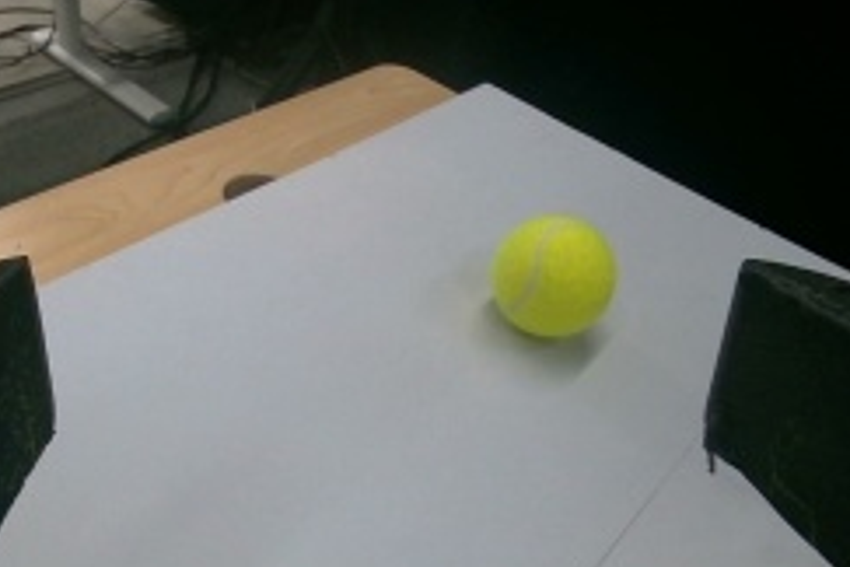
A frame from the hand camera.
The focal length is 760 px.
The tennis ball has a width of 6 centimetres.
